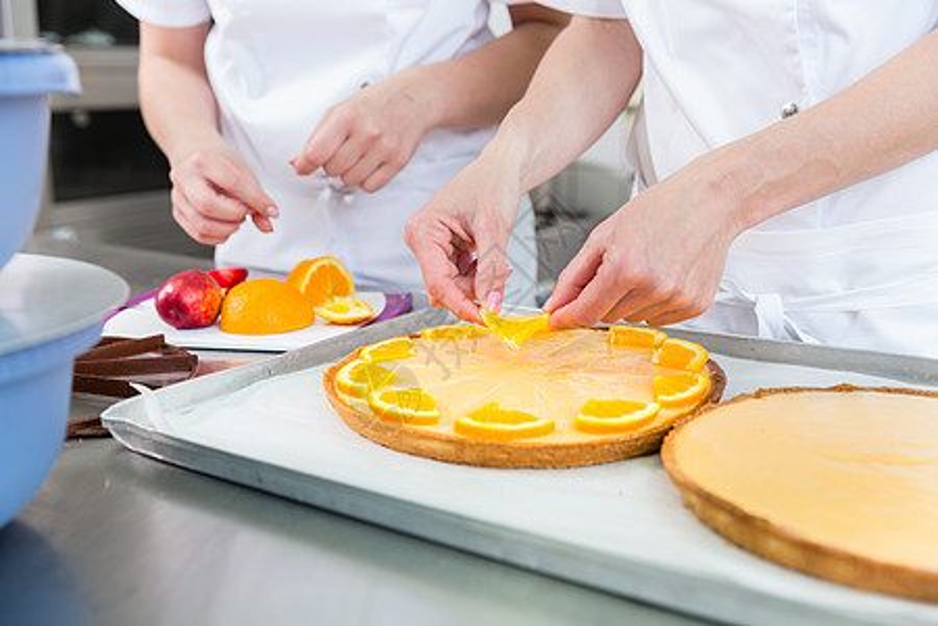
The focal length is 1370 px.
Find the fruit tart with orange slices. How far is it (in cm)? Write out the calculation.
Location: (524, 393)
Edges: (328, 397), (724, 384)
Span in pixels = √((724 − 328)² + (397 − 384)²) = 396 px
Actual span ≈ 28.0 cm
Distance from the camera = focal length × actual span / span in pixels = 1370 × 28.0 / 396 = 96.9 cm
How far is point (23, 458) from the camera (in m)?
0.75
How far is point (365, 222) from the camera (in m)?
1.38
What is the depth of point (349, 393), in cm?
95.8
